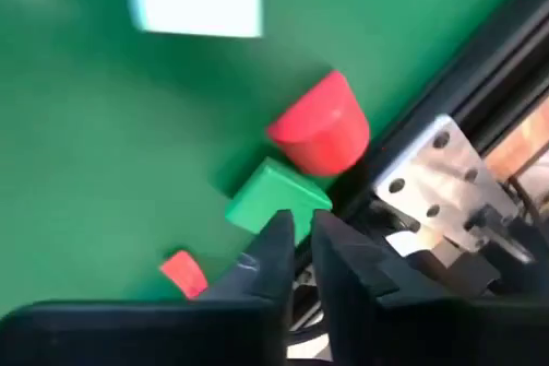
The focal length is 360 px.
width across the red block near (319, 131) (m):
0.04
